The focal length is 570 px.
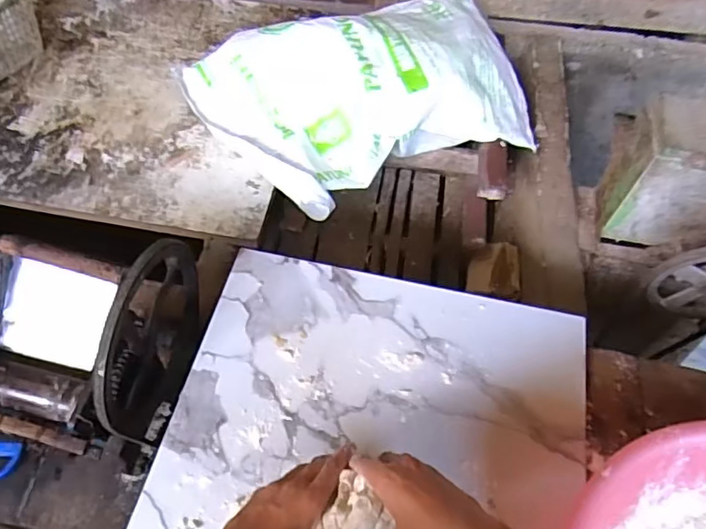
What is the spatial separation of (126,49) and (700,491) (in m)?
1.481

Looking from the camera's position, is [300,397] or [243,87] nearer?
[300,397]

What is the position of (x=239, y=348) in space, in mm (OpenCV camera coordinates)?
(-151, 113, 747)

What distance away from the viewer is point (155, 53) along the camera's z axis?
4.732 feet

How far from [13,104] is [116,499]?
0.960 metres

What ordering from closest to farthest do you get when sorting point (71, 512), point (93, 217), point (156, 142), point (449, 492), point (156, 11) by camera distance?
1. point (449, 492)
2. point (71, 512)
3. point (93, 217)
4. point (156, 142)
5. point (156, 11)

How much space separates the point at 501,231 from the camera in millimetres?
1424

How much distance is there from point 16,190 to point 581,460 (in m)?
1.145

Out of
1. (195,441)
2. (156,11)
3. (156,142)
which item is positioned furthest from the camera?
(156,11)

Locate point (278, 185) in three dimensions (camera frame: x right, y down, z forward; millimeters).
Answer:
(-155, -161, 1172)

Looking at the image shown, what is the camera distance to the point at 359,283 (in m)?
0.815

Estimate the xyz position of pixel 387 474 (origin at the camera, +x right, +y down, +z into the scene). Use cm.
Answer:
(3.0, 18.7, 50.0)

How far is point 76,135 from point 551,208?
1.053 m

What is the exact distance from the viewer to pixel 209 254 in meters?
1.123

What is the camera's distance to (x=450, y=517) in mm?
454

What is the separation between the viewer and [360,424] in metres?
0.691

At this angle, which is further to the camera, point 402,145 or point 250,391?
point 402,145

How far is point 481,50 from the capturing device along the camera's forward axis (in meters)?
1.240

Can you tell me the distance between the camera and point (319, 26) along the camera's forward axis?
3.853 ft

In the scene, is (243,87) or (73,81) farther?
(73,81)

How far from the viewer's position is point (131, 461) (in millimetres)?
860

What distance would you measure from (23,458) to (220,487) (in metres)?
0.420

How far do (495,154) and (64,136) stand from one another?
0.939 m
